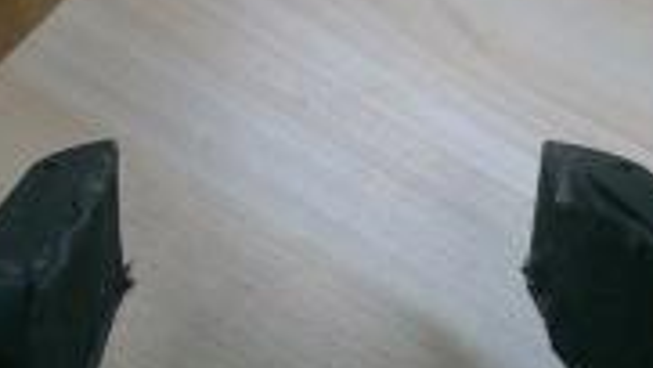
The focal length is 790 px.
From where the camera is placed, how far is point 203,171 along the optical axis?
0.132 meters

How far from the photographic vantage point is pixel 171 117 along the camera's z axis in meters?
0.136

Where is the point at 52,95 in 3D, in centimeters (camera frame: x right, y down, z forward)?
(-4.9, -1.6, 13.6)

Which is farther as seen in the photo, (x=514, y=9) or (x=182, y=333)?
(x=514, y=9)

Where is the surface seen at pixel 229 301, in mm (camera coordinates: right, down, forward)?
(-15, 18, 123)

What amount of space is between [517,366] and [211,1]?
85mm

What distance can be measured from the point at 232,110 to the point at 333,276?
35mm

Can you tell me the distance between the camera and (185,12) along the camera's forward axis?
0.147 m

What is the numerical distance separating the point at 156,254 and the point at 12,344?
0.209 ft

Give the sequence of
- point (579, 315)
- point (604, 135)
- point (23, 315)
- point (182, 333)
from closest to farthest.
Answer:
point (23, 315) → point (579, 315) → point (182, 333) → point (604, 135)

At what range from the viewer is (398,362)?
0.120m

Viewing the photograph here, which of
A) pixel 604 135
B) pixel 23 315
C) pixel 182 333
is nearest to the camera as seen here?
pixel 23 315

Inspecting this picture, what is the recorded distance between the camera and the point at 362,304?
0.407 feet

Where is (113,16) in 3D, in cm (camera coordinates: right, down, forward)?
(-4.1, -3.2, 14.5)

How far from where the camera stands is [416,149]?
0.451 feet

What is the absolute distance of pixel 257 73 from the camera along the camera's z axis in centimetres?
14.2

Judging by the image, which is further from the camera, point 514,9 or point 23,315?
point 514,9

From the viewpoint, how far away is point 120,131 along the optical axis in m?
0.134

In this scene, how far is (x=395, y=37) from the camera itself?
14.8 cm

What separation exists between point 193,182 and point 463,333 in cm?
5.0

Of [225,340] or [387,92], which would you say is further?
[387,92]
